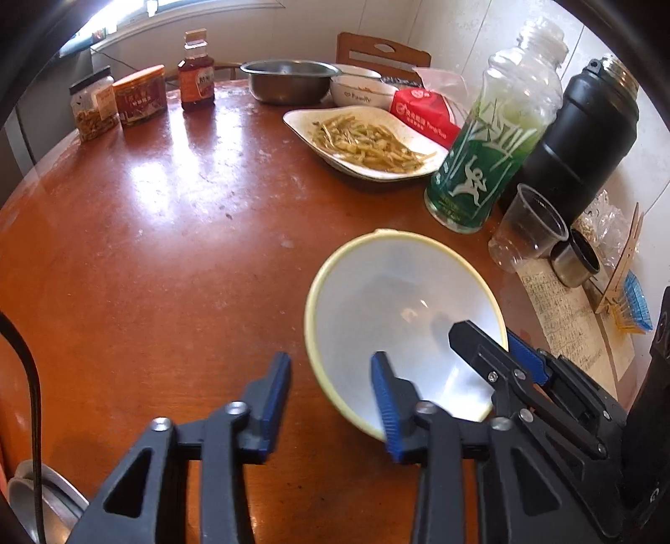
Of point x=134, y=193 and point x=516, y=426, the camera is farther from point x=134, y=193.
Of point x=322, y=96 and point x=157, y=192, the camera is farther from point x=322, y=96.
Of point x=371, y=155 and point x=416, y=304, the camera is farther from point x=371, y=155.
Point x=371, y=155 lies at a distance from point x=516, y=426 of about 27.3cm.
Point x=349, y=280 has a depth from the camera of 14.2cm.
A string stretched from point x=322, y=96 to point x=157, y=192 would measure 31.0cm.
